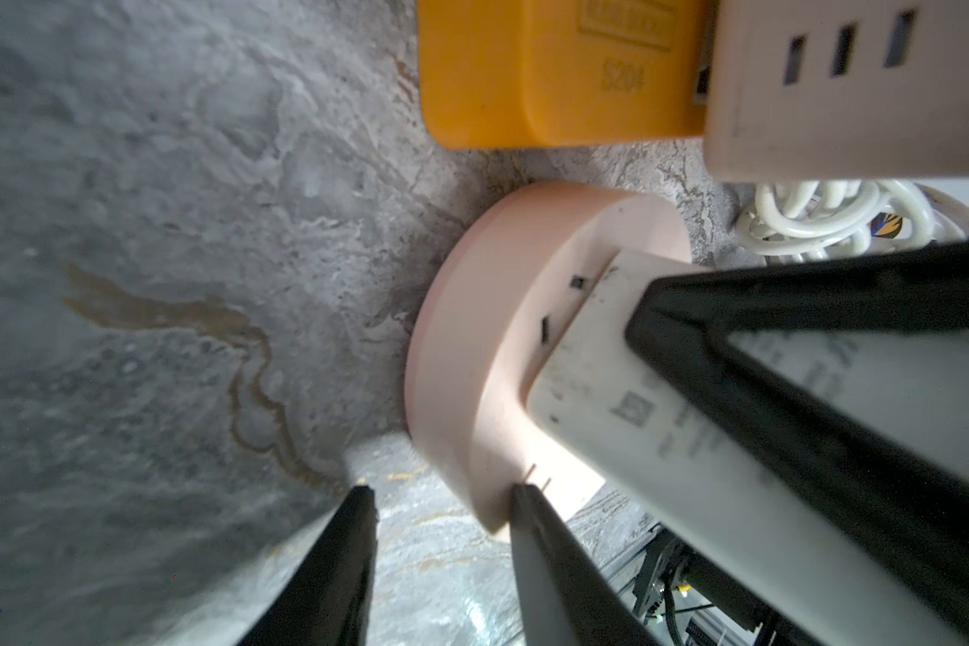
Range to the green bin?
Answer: Not in view
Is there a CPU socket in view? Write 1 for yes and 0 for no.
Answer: 0
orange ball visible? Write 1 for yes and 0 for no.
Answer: 0
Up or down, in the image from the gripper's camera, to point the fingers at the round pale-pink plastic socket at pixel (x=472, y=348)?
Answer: Up
